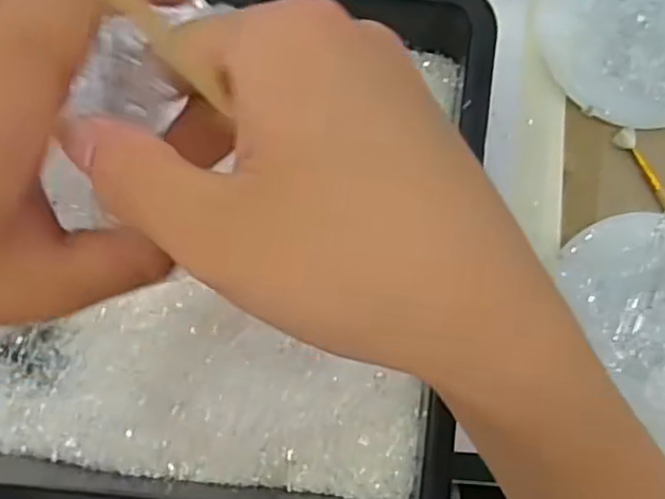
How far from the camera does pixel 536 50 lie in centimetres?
43.0

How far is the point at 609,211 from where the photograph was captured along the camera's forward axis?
40.3cm

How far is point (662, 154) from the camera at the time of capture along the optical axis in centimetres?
40.7

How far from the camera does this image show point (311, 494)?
351 millimetres

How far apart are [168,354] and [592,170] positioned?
270 mm

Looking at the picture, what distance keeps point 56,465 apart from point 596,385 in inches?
11.69

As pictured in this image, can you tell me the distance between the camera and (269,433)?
0.358 metres

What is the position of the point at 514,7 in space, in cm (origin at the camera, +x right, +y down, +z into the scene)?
(11.6, -15.2, 43.5)

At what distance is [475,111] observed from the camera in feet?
1.101

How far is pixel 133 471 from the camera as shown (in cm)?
36.4

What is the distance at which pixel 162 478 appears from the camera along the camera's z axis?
0.360m

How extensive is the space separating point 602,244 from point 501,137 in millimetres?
93

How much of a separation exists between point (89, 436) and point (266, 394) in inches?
3.87

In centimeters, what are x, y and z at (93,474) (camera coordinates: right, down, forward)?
(-12.0, 11.6, 37.0)

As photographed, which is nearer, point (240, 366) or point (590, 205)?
point (240, 366)

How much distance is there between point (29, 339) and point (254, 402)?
148 mm

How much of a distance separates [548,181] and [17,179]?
0.303 meters

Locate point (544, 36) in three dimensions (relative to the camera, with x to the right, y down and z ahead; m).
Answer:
(0.134, -0.134, 0.428)

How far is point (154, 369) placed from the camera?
1.235ft

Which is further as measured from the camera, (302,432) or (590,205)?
(590,205)
